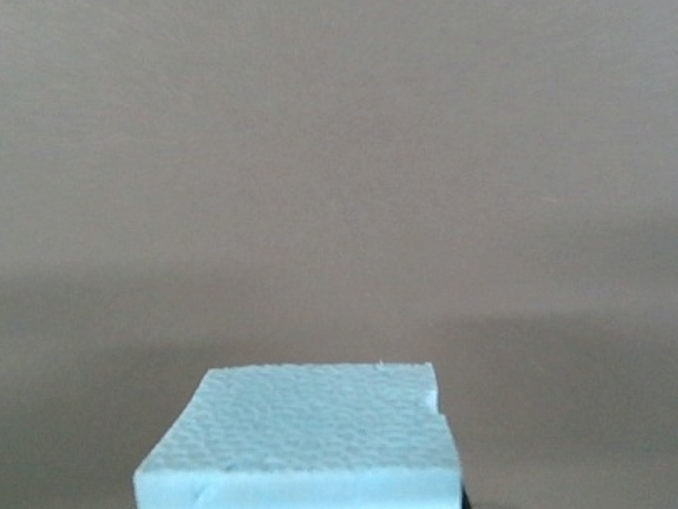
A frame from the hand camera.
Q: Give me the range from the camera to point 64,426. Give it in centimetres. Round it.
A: around 32 cm
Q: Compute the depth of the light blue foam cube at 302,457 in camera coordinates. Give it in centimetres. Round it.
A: around 14 cm
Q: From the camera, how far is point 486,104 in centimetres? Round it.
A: around 28 cm
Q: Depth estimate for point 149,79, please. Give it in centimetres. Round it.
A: around 29 cm
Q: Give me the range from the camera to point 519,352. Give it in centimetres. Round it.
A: around 31 cm
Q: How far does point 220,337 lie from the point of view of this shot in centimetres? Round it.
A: around 31 cm
